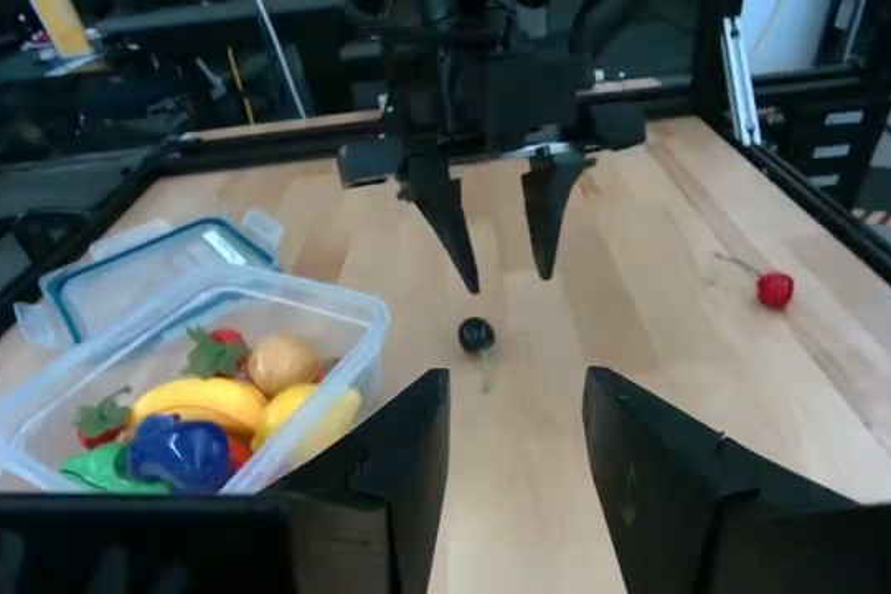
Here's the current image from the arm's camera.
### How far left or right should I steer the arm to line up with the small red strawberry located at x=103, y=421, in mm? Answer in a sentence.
For the fingers to line up with the small red strawberry located at x=103, y=421, the hand should shift 218 millimeters left.

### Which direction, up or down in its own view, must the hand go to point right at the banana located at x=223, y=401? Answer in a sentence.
In the wrist camera frame, the gripper points at the banana located at x=223, y=401 by going down.

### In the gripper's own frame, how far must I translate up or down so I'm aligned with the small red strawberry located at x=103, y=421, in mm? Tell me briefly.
The gripper should go 110 millimeters down.

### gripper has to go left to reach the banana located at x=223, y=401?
yes

